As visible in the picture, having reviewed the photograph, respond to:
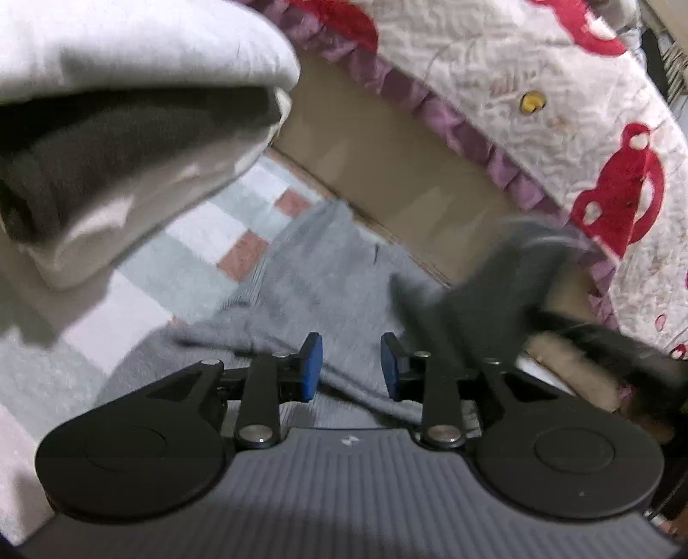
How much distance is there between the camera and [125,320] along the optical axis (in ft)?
0.56

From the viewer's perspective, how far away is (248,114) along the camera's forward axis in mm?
255

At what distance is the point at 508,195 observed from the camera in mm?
439

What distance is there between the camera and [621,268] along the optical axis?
441 mm

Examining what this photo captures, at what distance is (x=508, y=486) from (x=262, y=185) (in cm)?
39.2

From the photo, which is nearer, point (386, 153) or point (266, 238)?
point (266, 238)

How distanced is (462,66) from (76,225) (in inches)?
17.50

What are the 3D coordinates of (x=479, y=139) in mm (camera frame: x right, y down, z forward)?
(184, -176, 399)

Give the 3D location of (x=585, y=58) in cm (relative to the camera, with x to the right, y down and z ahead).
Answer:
(36.8, -32.2, 31.2)

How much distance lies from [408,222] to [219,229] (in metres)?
0.31

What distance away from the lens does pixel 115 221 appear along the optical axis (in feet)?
0.43

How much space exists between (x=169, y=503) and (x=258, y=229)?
29.9 cm

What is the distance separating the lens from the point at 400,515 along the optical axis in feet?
0.14

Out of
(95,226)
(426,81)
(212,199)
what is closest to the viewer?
(95,226)

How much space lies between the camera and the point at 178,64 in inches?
4.68

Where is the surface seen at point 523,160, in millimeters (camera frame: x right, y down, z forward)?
(257, -155, 401)

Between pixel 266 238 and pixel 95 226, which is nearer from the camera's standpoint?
pixel 95 226

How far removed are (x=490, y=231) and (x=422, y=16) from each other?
13.55 inches

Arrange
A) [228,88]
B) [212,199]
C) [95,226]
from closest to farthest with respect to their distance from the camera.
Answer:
[95,226] < [228,88] < [212,199]

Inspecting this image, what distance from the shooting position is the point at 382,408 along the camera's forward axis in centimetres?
23.1

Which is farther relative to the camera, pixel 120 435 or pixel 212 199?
pixel 212 199

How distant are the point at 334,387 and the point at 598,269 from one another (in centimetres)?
46.8

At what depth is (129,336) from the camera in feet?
0.54
